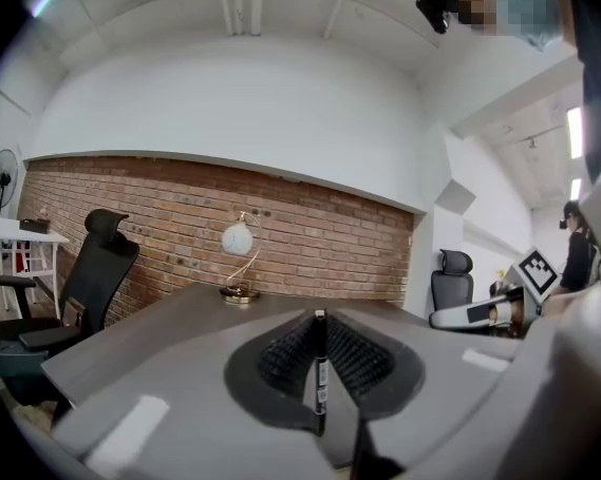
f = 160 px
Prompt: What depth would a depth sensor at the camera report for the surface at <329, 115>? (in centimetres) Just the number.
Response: 82.3

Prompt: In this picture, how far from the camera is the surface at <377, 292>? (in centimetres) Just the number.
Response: 98.6

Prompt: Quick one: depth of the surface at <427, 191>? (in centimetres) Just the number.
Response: 92.2

